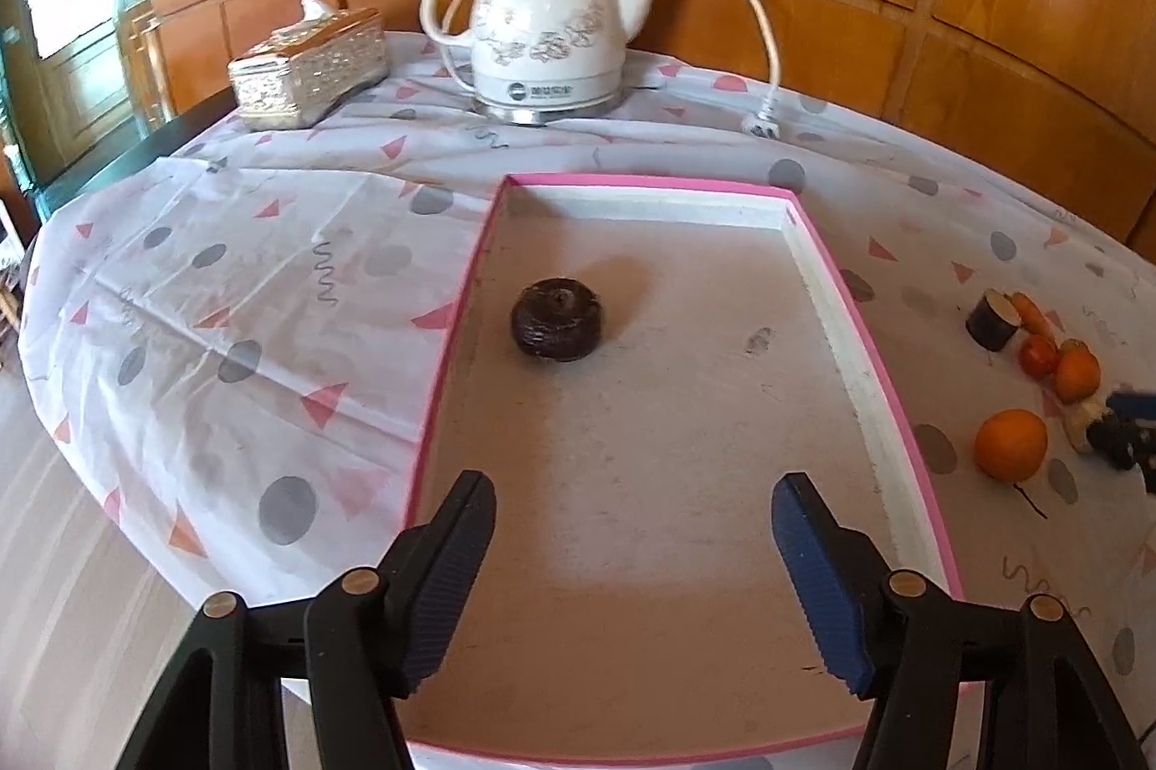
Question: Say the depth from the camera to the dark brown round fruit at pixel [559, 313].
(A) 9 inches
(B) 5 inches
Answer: (A) 9 inches

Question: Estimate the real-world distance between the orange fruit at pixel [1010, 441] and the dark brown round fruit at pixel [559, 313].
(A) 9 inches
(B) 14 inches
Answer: (A) 9 inches

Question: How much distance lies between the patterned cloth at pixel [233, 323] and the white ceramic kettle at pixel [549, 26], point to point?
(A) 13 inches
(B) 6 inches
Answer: (A) 13 inches

